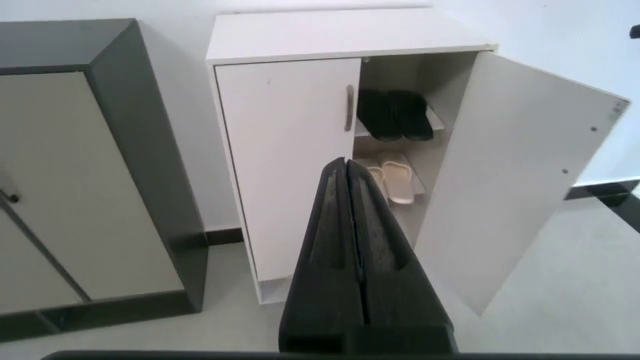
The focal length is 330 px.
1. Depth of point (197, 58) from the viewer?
30.6 in
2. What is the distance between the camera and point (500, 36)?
35.0 in
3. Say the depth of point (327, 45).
22.5 in
